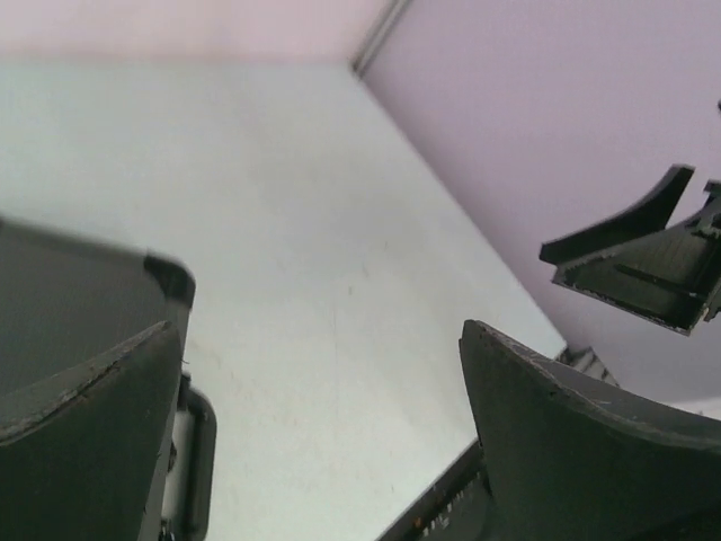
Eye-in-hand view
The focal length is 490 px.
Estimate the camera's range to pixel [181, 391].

I'd say 16.6 in.

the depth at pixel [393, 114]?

40.4 in or so.

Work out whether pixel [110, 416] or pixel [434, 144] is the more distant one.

That's pixel [434, 144].

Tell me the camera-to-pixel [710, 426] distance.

It's roughly 2.9 in from the lens.

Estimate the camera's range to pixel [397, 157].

Looks like 36.1 in.

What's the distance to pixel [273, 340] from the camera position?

Estimated at 21.9 in.

